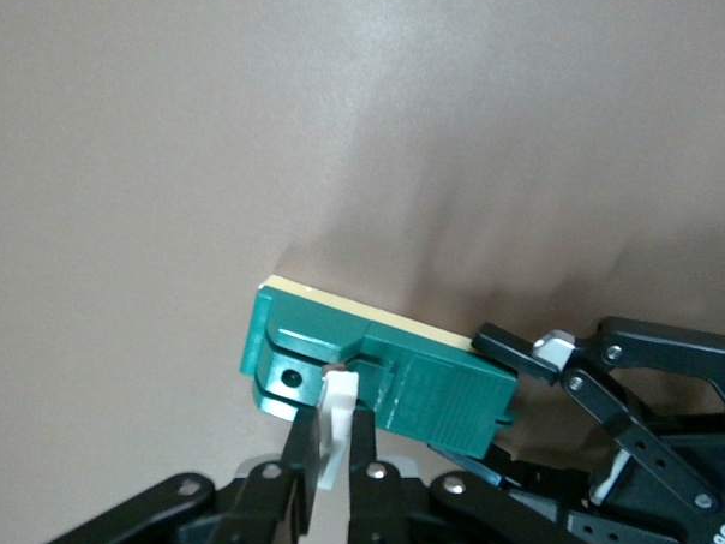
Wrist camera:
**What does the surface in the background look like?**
Plain, smooth and greyish-beige

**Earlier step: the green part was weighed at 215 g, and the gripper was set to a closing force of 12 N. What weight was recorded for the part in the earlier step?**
The part was recorded as weighing 215 g.

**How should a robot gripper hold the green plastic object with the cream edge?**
Firmly but gently, by its sides

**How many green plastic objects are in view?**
One

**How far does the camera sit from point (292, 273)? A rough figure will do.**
22 centimetres

